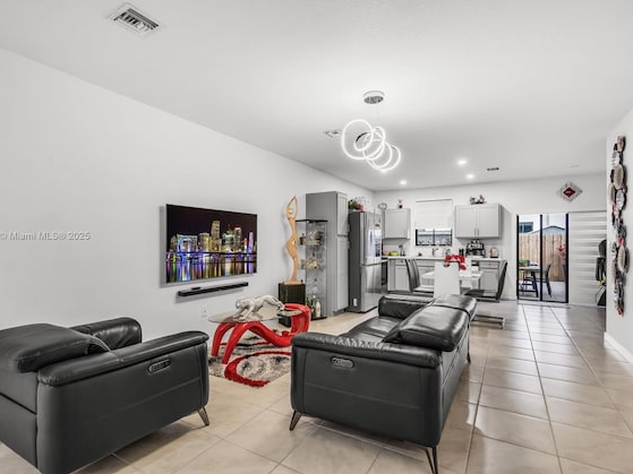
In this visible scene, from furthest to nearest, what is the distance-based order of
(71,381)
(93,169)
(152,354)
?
(93,169)
(152,354)
(71,381)

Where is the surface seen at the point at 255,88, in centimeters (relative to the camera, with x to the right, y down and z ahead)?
(-57, -138, 324)

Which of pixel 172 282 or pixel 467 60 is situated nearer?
pixel 467 60

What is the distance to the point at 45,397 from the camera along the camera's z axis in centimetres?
168

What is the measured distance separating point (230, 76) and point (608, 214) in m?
4.85

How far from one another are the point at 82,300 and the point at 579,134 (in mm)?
6023

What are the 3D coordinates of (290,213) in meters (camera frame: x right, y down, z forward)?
(-0.43, -0.39, 5.70)

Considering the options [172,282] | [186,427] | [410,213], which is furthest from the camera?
[410,213]

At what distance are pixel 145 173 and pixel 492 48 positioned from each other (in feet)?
10.7

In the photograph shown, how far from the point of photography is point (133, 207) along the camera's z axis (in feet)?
11.3

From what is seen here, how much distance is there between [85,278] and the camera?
3038 mm

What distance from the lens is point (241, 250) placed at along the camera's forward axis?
4.75m

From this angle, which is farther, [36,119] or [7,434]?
[36,119]

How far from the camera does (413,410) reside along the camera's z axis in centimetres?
199

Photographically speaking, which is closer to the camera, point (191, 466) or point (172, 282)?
point (191, 466)

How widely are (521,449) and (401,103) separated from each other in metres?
3.02

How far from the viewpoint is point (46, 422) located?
66.2 inches

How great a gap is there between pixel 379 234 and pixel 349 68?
5.06 m

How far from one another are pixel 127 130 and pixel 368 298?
4.99 metres

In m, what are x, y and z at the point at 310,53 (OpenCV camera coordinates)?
(-0.05, -1.37, 2.63)

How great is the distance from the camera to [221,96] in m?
3.41

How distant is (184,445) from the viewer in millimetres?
2227

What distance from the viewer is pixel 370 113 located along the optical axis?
12.7 feet
